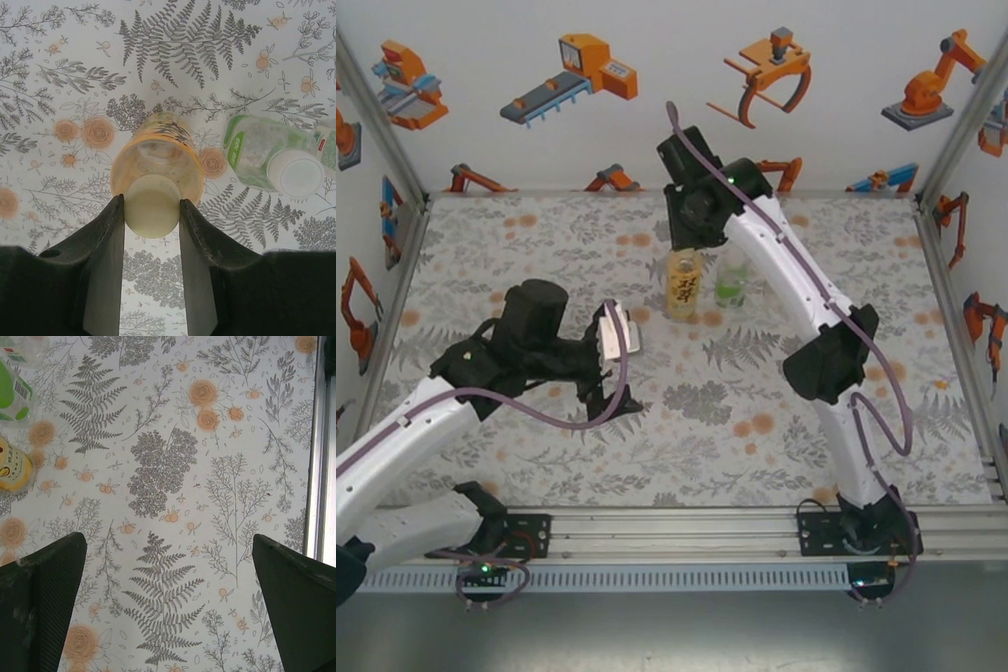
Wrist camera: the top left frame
Q: Fingertips to the cap located at (152, 208), what's the distance in mm?
A: 13 millimetres
